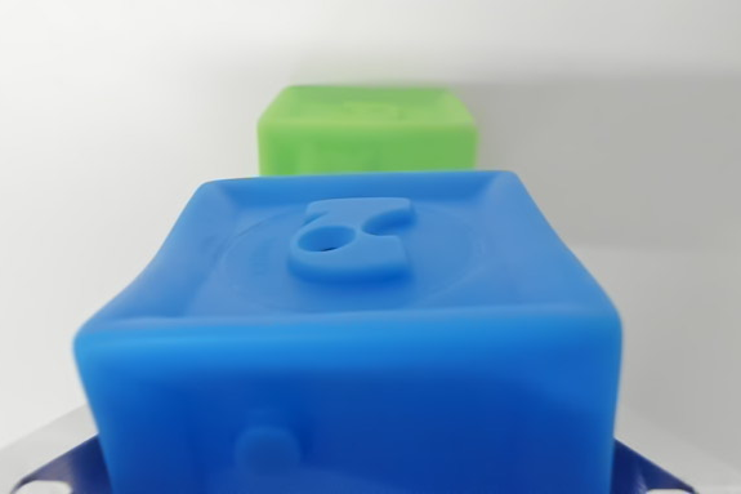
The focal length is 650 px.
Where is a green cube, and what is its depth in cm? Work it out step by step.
Location: (317, 129)
Edge pixels: (258, 131), (474, 125)
Span in pixels = √((474 − 258)² + (131 − 125)²) = 216 px
Real span ≈ 5.3 cm
Depth = focal length × real span / span in pixels = 650 × 5.3 / 216 = 15.9 cm
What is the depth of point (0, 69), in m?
0.207
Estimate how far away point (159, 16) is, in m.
0.203
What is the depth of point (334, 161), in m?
0.163
